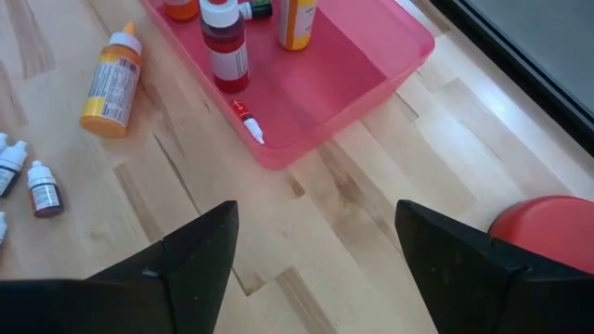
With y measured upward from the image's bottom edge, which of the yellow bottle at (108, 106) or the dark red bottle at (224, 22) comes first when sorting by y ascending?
The yellow bottle.
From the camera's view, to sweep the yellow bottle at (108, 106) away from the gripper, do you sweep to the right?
No.
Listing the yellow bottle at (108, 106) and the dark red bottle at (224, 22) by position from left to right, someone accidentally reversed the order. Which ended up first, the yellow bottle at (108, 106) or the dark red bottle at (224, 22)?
The dark red bottle.
